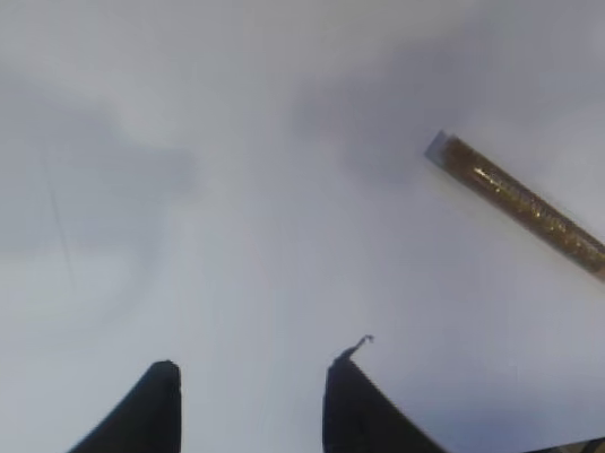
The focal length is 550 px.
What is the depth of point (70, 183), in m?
0.25
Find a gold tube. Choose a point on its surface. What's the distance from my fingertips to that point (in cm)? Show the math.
Where the fingertips would meet: at (254, 399), depth ≈ 12.0 cm
Gold tube: at (448, 151), depth ≈ 26.0 cm
Ahead = object depth − fingertip depth = 26.0 − 12.0 = 14.0 cm
Right of the fingertips ≈ 9.3 cm
Down from the fingertips ≈ -7.9 cm
Straight-line distance = √(ahead² + right² + down²) = √(14.0² + 9.3² + (-7.9)²) = 18.6 cm
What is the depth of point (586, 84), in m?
0.27
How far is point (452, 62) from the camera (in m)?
0.26
